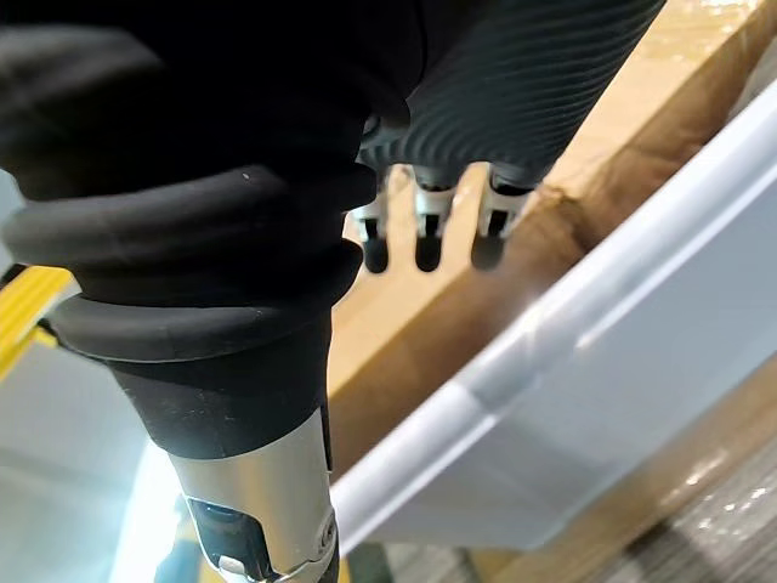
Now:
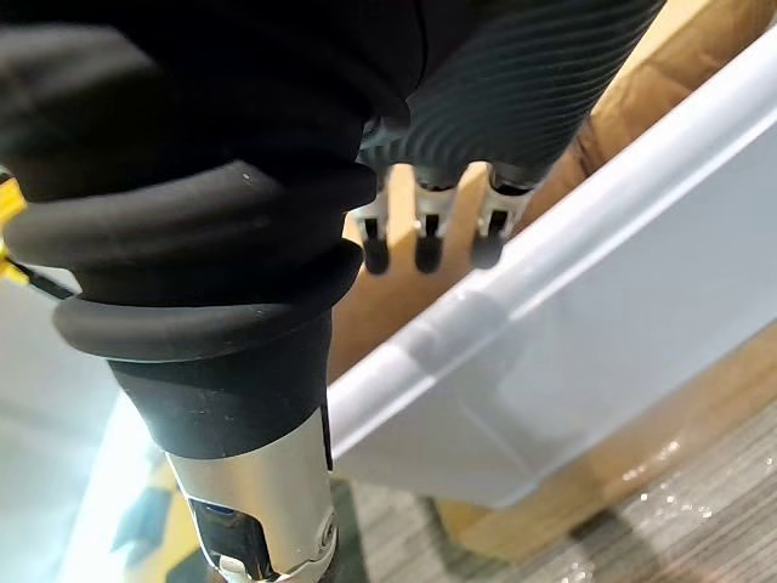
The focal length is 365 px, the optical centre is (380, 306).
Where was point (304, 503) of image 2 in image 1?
on the gripper
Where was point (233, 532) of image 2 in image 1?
on the gripper
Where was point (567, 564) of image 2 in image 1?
out of view
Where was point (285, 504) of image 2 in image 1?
on the gripper
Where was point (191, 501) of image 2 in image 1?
on the gripper
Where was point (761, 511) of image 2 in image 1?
out of view
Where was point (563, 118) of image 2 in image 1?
on the gripper
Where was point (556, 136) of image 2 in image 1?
on the gripper
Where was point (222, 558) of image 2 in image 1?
on the gripper
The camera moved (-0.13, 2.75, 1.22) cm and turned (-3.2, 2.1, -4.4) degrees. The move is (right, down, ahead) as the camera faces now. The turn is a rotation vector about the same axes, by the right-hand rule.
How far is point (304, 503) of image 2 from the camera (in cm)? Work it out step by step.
In image 1: it moves with the camera, so can't triangulate
Depth by eye ≈ 8.4 cm
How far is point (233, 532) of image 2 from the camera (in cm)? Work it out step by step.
In image 1: it moves with the camera, so can't triangulate
Depth by eye ≈ 7.8 cm
